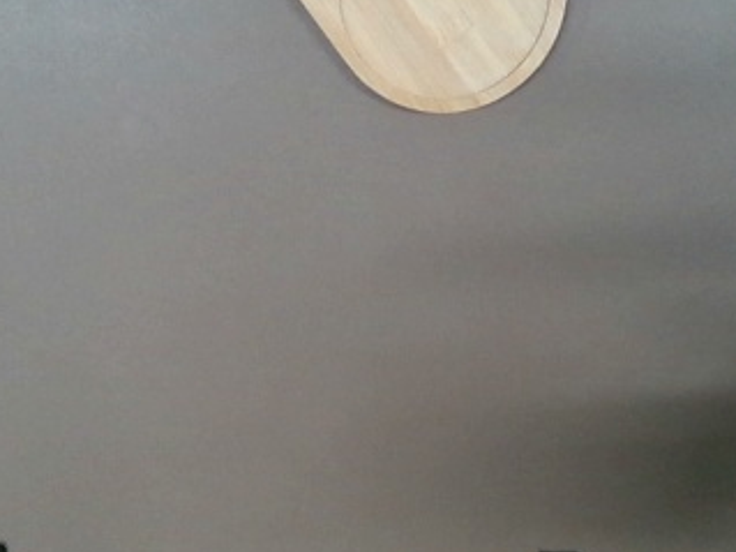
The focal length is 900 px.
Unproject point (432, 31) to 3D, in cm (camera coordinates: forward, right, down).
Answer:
(50.9, 3.6, -13.9)

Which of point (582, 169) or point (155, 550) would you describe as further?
point (155, 550)

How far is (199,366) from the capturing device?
0.574 meters

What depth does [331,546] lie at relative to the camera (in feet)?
2.014

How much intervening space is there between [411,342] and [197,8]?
0.796 feet

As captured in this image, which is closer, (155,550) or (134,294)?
(134,294)

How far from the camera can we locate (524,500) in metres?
0.607

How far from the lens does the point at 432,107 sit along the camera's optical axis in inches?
20.53

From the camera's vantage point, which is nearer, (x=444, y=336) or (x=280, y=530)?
(x=444, y=336)

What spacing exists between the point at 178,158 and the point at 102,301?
105 millimetres

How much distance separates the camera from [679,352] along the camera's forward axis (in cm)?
58.0

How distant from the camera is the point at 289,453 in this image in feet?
1.946

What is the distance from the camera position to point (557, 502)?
60.8 centimetres

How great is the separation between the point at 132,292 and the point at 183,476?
0.433ft

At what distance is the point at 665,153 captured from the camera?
54.3 centimetres

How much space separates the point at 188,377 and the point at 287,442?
7.8 cm

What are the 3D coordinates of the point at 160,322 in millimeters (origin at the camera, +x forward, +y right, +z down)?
(565, -132, 29)

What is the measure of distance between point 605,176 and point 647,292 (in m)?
0.080

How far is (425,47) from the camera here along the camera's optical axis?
0.511 m

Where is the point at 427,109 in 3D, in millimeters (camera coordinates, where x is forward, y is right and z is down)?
(522, 34, -97)

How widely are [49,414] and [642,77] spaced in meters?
0.428
